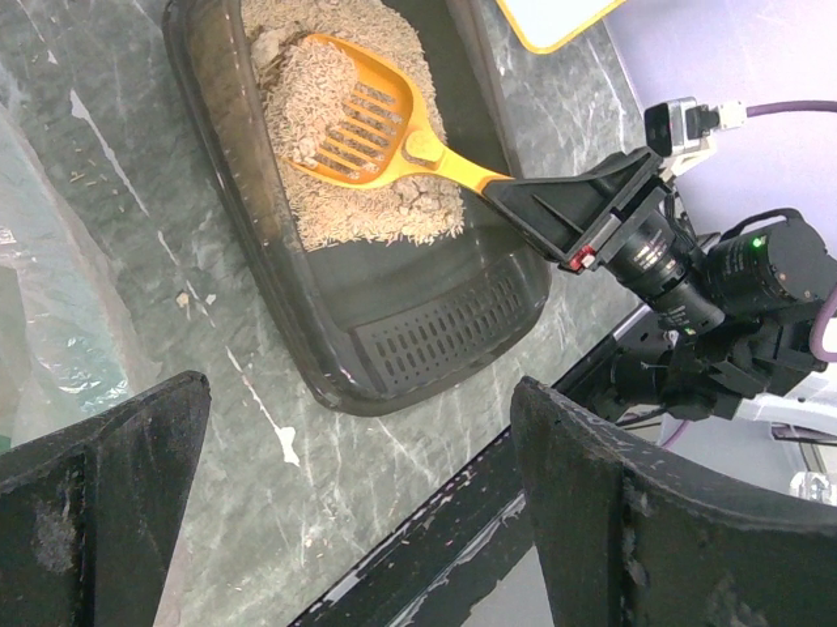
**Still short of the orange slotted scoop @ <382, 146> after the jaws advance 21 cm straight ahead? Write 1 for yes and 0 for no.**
1

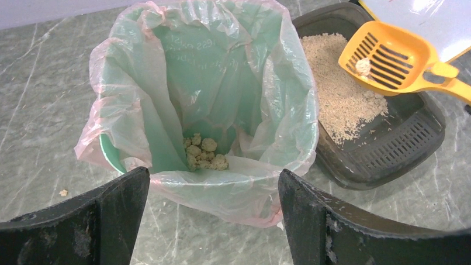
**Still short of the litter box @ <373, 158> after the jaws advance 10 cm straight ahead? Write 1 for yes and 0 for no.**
1

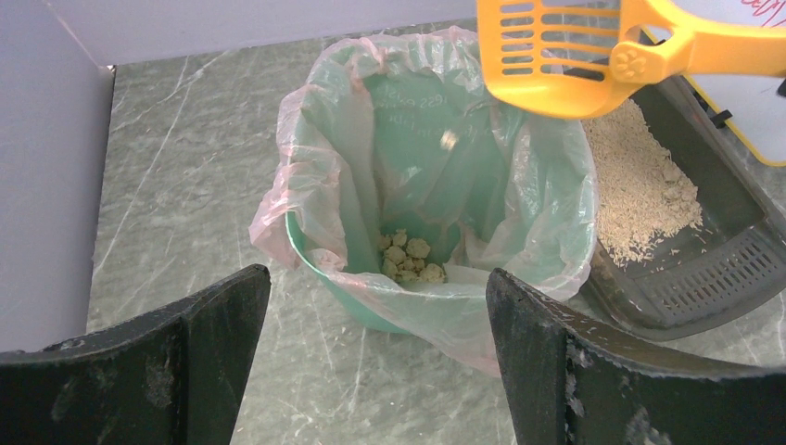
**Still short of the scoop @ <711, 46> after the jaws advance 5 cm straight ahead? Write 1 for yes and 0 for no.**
1

